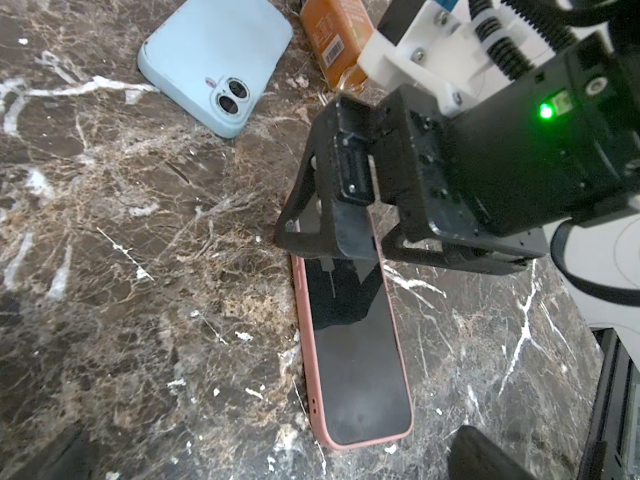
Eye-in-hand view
Tell me how to nudge the arm so it's aiming right at the pale blue phone at (x=213, y=49). [centimetres] Round it. Format: JSON Positive means right and up.
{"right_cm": -3, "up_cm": 9}
Which way must you shift to be aligned with the orange bottle at (x=333, y=33): left or right? Format: JSON
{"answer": "right"}
How far forward, along the gripper's axis, is the orange bottle at (x=333, y=33) from the tips of the jaws in centimetres? Round it. Format: JSON
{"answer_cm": 29}
How far ahead of your fingertips is the pale blue phone at (x=213, y=49), counting only the way the gripper faces in centimetres? Round it. Format: JSON
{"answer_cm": 21}
